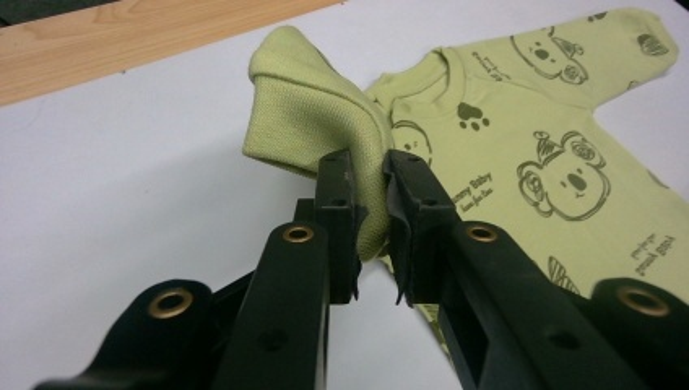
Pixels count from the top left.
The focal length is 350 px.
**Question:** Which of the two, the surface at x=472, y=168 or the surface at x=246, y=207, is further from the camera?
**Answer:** The surface at x=472, y=168 sits farther back.

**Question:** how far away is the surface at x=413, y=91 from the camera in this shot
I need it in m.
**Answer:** Roughly 0.290 m from the viewpoint.

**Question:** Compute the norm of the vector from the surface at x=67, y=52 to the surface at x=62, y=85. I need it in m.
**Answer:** Estimated: 0.053 m.

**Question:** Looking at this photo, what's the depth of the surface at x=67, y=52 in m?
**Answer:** Looks like 0.284 m.

